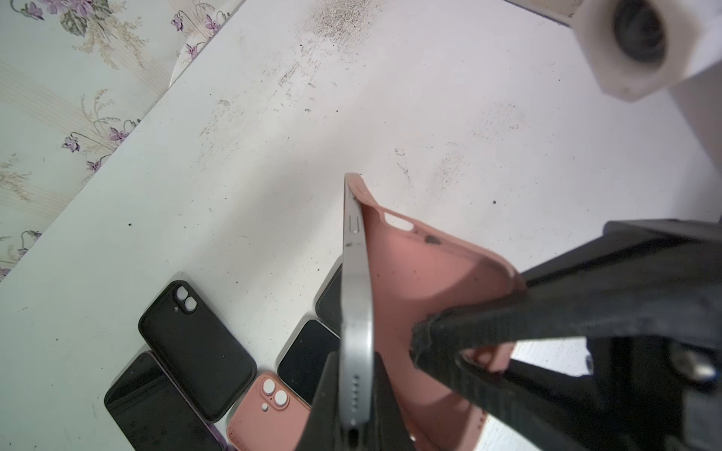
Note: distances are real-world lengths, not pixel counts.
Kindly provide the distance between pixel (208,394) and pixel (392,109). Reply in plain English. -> Somewhere around 0.399 meters.
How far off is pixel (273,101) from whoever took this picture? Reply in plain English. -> About 0.376 meters.
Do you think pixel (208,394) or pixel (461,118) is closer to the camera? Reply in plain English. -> Closer: pixel (208,394)
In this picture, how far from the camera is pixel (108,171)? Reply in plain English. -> Pixel (108,171) sits about 0.374 meters away.
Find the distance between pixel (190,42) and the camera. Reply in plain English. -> It's roughly 0.426 meters from the lens.
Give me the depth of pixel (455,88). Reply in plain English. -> Somewhere near 0.353 meters.
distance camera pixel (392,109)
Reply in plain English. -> Around 0.354 meters.
